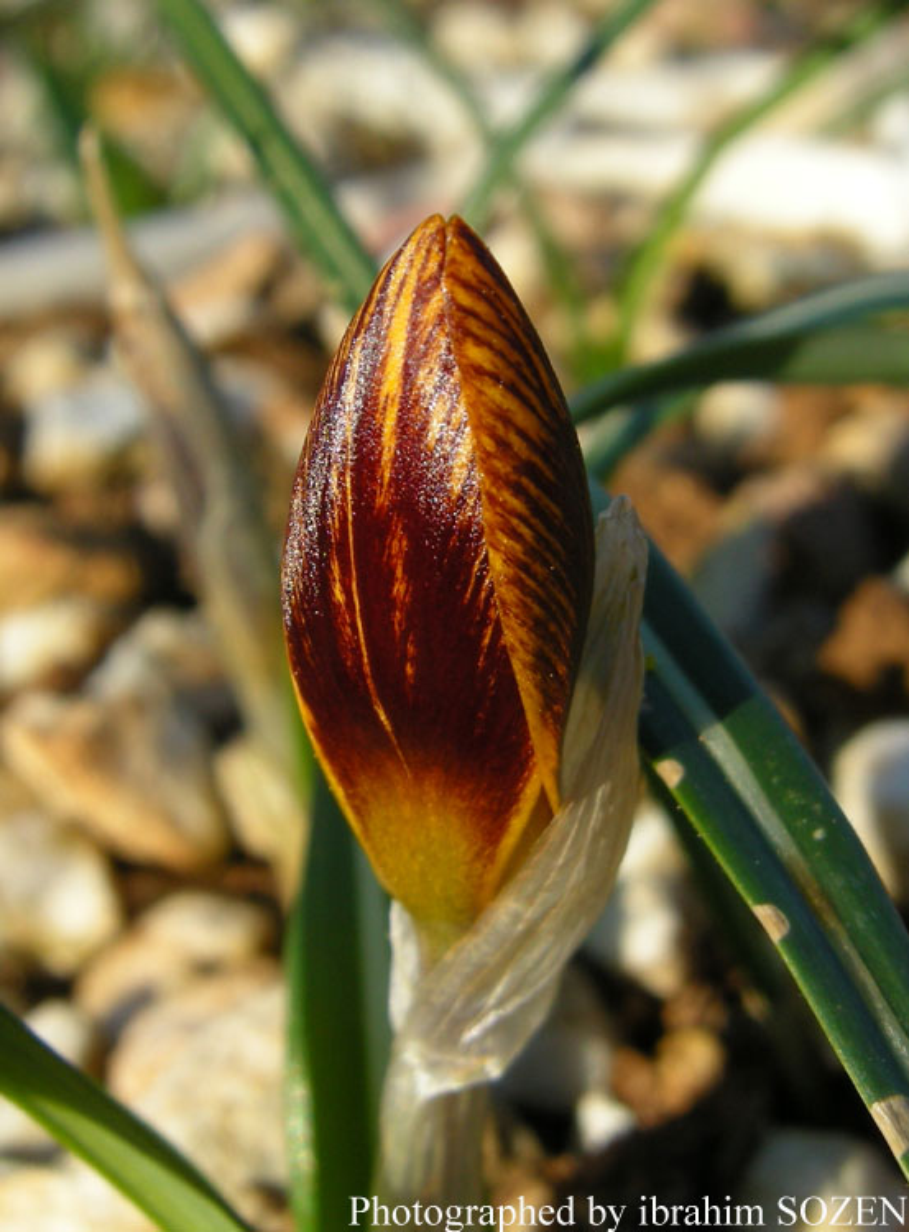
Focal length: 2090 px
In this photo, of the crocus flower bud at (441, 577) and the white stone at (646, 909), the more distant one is the white stone.
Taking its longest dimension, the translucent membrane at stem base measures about 27 mm.
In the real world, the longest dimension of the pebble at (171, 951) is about 12 mm.
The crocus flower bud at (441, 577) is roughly 11 mm across.
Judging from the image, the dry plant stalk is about 42 mm long.
